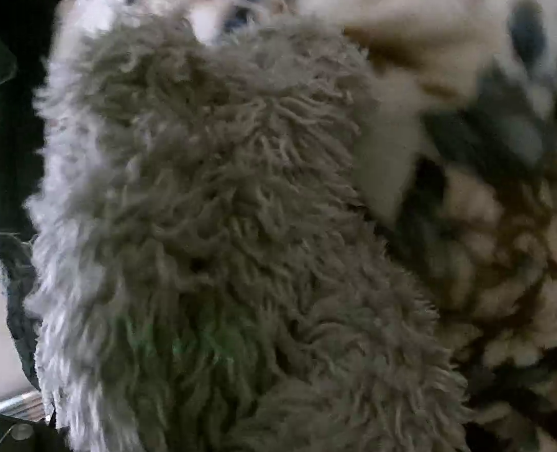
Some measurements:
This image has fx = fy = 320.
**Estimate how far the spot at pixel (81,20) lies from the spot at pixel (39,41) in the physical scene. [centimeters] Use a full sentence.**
The vector from the spot at pixel (39,41) to the spot at pixel (81,20) has a length of 26.6cm.

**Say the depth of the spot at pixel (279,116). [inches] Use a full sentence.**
Looking through the camera, the spot at pixel (279,116) is about 3.3in away.

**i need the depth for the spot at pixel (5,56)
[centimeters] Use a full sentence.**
Seen from the camera, the spot at pixel (5,56) lies at a depth of 37.3cm.

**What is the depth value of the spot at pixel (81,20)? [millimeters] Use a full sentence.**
In this image, the depth of the spot at pixel (81,20) is roughly 305mm.

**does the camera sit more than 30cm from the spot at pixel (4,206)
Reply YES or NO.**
YES

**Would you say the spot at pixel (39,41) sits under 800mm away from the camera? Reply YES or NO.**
YES

